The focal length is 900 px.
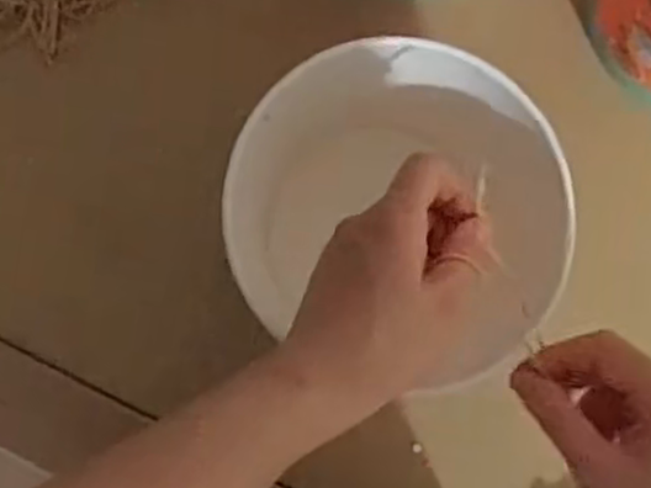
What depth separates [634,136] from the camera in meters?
0.593

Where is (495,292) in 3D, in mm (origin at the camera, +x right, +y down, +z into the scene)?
(72, 20, 395)

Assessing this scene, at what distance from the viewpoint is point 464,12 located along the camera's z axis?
0.561m

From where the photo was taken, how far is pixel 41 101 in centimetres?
54.0

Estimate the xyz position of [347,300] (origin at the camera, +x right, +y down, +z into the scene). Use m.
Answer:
(0.008, 0.022, 0.368)

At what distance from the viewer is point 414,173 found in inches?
15.27

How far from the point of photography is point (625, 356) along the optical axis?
393 millimetres

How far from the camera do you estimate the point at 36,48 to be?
0.535m

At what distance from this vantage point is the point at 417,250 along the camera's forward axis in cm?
36.7

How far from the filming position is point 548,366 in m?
0.411

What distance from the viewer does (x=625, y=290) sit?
59.0 cm

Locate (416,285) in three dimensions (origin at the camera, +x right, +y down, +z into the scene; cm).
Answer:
(3.5, 1.6, 36.4)
